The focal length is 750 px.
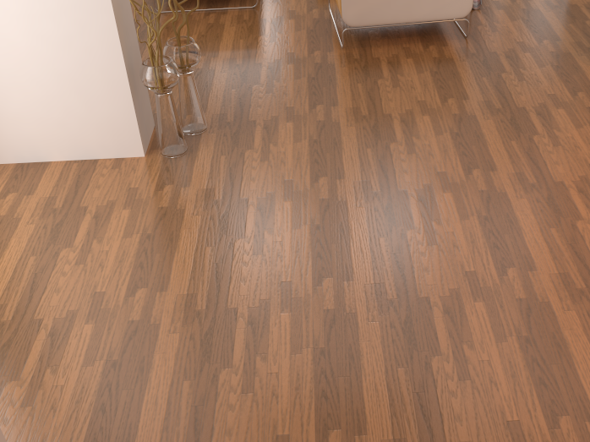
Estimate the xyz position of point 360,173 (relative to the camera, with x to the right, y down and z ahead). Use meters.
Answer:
(0.34, -0.25, 3.90)

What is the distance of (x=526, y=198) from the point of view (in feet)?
11.9

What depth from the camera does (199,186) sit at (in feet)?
12.8

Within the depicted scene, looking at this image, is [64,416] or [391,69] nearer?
[64,416]

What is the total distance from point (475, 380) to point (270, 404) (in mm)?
756

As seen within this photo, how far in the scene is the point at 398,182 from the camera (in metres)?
3.81

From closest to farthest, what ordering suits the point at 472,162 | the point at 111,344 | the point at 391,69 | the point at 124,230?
the point at 111,344
the point at 124,230
the point at 472,162
the point at 391,69

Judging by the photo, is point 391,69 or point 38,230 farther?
point 391,69

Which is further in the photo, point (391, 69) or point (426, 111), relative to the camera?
point (391, 69)

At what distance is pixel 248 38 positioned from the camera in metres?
5.43

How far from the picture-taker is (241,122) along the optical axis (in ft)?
14.5

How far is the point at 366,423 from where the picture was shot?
263cm

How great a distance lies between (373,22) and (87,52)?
205cm

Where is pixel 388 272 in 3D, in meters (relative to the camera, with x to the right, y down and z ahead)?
(0.41, 0.22, 3.26)

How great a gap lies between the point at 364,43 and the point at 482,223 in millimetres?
2194

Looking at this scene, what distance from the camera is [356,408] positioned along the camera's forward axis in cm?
268

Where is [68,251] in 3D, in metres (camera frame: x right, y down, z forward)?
(-1.04, 0.14, 3.54)

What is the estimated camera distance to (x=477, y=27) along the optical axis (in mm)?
5359

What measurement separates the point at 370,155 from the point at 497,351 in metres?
1.52

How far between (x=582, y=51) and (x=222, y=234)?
9.62 feet

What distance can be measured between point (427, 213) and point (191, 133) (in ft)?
4.96

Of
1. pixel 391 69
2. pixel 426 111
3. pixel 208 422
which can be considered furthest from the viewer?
pixel 391 69

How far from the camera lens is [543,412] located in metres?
2.60
